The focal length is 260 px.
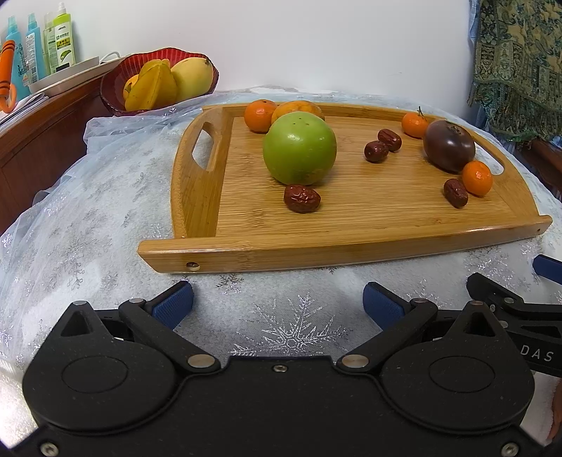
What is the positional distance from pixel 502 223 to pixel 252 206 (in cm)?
21.0

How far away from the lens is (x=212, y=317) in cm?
14.1

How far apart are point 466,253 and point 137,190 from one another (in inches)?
11.83

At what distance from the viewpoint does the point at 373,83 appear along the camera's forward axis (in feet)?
1.953

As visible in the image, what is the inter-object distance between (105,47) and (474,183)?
833mm

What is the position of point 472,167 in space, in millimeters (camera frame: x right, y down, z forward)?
(193, -54, 207)

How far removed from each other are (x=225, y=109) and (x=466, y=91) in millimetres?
737

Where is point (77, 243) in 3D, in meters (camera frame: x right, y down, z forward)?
(-0.178, 0.019, 0.181)

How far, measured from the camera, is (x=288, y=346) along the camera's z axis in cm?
13.1

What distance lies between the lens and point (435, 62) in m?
0.534

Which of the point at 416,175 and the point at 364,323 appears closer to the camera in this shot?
the point at 364,323

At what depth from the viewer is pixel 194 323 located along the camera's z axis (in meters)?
0.138

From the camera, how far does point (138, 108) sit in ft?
1.113

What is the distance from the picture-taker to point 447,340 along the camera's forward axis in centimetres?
6.0

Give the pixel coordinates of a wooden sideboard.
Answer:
(42, 141)

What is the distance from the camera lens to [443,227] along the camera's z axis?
0.512 ft

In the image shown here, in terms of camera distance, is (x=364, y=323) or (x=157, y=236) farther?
(x=157, y=236)

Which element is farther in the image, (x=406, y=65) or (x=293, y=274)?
(x=406, y=65)
